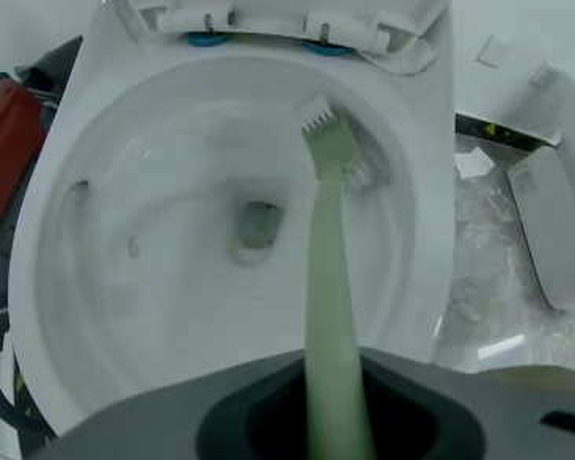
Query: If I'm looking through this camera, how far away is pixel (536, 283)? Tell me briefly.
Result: The camera sees pixel (536, 283) at a depth of 51.0 cm.
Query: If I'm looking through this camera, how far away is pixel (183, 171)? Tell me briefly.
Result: The camera sees pixel (183, 171) at a depth of 28.7 cm.
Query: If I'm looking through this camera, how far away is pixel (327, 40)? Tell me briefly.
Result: The camera sees pixel (327, 40) at a depth of 20.8 cm.
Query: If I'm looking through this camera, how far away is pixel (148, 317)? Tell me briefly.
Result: The camera sees pixel (148, 317) at a depth of 22.5 cm.
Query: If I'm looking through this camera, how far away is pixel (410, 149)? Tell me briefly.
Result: The camera sees pixel (410, 149) at a depth of 17.6 cm.
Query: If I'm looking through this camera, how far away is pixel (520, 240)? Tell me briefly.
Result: The camera sees pixel (520, 240) at a depth of 56.7 cm.
